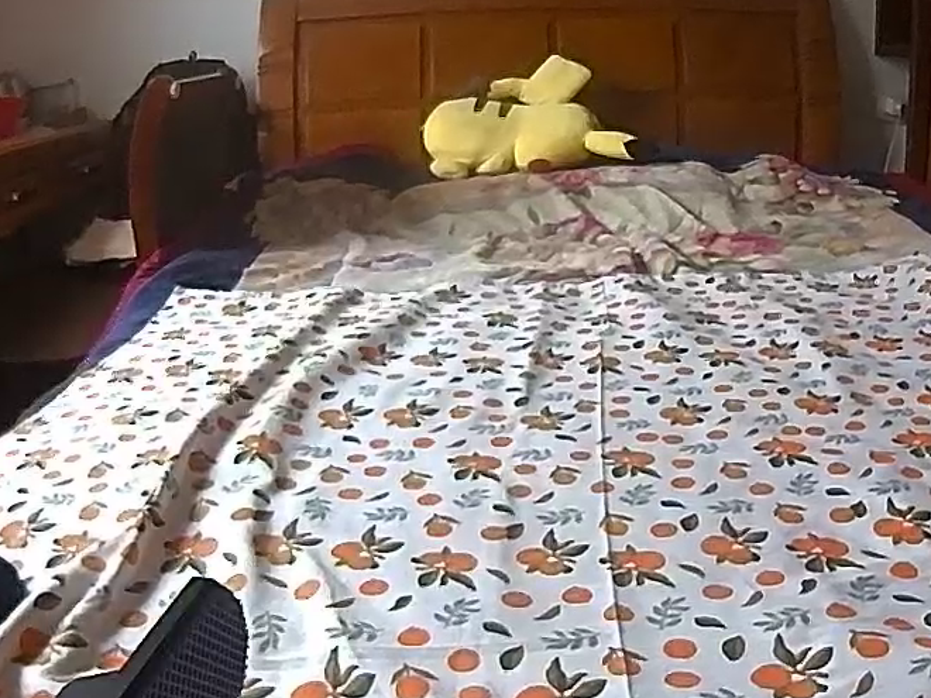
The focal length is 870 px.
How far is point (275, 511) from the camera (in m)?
0.668
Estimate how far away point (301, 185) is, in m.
1.808
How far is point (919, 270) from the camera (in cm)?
122.6
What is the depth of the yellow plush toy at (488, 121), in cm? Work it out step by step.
Real size ≈ 38.1 cm
Edges: (421, 131), (586, 107)
Apparent size = √((586 − 421)² + (131 − 107)²) = 167 px
Depth = focal length × real size / apparent size = 870 × 38.1 / 167 = 198.5 cm
